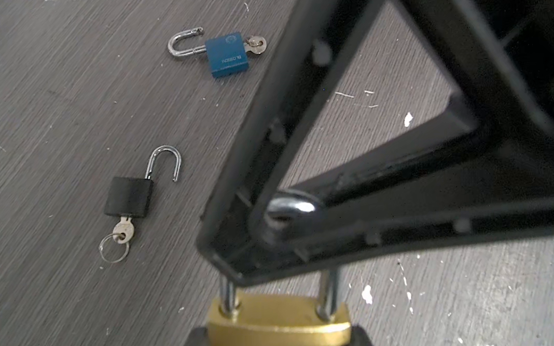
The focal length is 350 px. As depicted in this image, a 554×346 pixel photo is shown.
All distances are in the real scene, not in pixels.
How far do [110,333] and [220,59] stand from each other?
0.223m

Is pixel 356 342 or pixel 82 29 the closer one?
pixel 356 342

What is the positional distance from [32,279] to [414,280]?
0.286m

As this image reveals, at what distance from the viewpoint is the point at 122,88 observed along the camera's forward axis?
326 millimetres

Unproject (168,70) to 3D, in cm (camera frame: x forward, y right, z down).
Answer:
(32.9, -10.4, -9.4)

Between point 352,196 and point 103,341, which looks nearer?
point 352,196

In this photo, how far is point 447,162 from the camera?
0.221 ft

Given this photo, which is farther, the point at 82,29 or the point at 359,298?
the point at 82,29

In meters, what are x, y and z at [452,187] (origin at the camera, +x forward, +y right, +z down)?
(0.062, 0.031, 0.002)

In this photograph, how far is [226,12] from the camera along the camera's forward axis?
347mm

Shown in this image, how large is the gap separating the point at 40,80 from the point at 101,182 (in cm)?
13.3

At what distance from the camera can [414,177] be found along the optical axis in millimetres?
68

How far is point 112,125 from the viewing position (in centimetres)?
31.2

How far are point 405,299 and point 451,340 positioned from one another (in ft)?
0.116

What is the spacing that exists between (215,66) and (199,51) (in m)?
0.030

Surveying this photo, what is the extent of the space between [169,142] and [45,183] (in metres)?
0.110

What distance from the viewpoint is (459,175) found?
0.063 m

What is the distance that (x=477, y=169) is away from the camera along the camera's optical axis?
6.3cm

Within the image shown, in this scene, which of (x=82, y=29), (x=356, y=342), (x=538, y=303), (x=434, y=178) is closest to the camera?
(x=434, y=178)

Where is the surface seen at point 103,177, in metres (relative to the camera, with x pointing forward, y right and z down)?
(0.296, -0.147, 0.003)

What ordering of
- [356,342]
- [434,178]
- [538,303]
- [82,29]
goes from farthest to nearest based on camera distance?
1. [82,29]
2. [538,303]
3. [356,342]
4. [434,178]

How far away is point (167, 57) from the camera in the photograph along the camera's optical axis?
13.16 inches

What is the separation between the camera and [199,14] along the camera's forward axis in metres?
0.349
